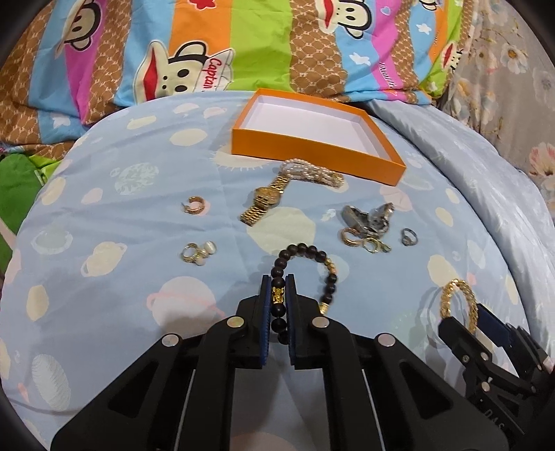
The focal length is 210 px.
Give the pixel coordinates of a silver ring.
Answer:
(408, 237)

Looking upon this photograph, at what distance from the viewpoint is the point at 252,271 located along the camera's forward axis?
0.142m

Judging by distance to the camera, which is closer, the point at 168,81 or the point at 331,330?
the point at 331,330

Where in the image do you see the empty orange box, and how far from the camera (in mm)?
[312, 153], 212 mm

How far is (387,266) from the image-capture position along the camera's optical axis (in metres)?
0.158

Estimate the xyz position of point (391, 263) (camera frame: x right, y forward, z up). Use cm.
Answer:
(9.7, 16.1, -3.2)

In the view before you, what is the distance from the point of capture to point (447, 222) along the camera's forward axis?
0.699 feet

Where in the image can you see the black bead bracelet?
(322, 258)

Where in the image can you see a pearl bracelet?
(312, 172)

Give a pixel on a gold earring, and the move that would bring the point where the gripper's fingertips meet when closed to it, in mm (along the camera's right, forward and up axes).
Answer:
(193, 205), offset (-71, 40, 52)

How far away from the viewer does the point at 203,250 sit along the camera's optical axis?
144 mm

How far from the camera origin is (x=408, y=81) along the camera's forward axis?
0.489 metres

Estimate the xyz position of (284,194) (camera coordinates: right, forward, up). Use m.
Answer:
(0.007, 0.194, 0.028)

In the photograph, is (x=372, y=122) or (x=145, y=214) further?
(x=372, y=122)

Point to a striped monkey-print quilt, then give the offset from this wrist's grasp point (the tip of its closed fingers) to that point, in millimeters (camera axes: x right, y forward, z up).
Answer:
(208, 52), offset (-145, 191, 397)

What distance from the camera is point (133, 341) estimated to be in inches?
3.71

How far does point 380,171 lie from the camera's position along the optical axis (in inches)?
8.75

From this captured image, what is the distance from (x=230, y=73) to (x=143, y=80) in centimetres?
18.8

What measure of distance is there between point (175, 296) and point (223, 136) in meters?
0.203

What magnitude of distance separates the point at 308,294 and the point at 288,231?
0.053m

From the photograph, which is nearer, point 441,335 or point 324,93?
point 441,335

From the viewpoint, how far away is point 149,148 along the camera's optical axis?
0.702ft

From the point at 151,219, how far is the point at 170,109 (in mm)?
251
